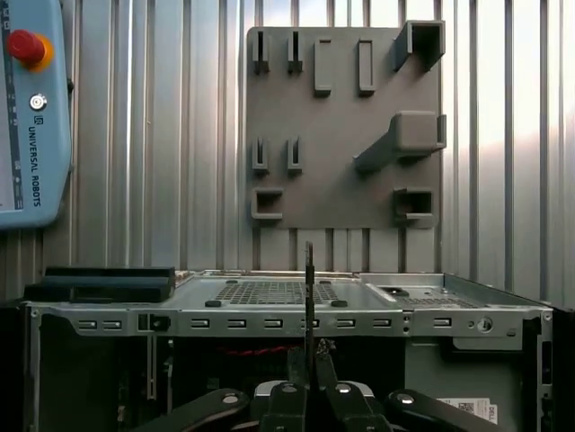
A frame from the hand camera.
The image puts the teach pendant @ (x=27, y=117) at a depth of 0.347 meters.
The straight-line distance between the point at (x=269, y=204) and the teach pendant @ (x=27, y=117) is 0.254 meters.
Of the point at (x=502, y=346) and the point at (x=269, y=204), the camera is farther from the point at (x=269, y=204).
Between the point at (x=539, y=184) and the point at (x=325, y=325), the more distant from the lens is the point at (x=539, y=184).
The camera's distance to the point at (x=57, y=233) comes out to 0.380 meters.
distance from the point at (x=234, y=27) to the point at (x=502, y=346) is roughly 0.383 meters
